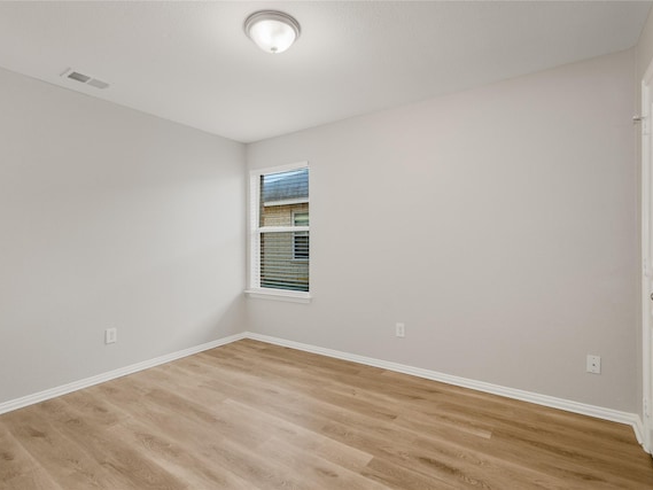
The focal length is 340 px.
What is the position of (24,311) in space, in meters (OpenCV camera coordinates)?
(-2.34, 0.52, 2.58)

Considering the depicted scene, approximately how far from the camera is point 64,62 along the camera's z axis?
244 cm

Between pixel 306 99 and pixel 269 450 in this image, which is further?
pixel 306 99

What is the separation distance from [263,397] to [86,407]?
1316 millimetres

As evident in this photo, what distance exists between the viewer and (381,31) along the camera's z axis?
2.18 m

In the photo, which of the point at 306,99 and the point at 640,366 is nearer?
the point at 640,366

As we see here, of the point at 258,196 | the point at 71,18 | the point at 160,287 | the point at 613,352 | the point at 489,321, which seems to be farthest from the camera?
the point at 258,196

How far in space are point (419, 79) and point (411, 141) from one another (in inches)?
23.0

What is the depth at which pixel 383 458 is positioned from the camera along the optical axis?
195 centimetres

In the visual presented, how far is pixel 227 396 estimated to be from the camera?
275 cm

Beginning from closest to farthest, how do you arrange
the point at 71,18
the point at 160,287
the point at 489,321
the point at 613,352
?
1. the point at 71,18
2. the point at 613,352
3. the point at 489,321
4. the point at 160,287

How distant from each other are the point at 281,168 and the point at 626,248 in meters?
3.32

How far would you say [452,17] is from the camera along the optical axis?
6.75 ft

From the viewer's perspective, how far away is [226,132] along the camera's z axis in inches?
160

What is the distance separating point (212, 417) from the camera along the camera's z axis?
2416 millimetres

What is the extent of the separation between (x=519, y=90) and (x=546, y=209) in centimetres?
97

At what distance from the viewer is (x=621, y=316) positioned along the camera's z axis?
239 cm

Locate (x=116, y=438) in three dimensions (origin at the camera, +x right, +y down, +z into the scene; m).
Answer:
(-1.32, 1.22, 2.12)

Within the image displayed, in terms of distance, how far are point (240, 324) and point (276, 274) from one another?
819mm

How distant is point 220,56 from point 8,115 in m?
1.70

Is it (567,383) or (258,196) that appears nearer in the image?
(567,383)

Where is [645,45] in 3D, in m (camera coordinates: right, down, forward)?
(1.92, -1.20, 2.12)

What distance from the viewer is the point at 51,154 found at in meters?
2.75
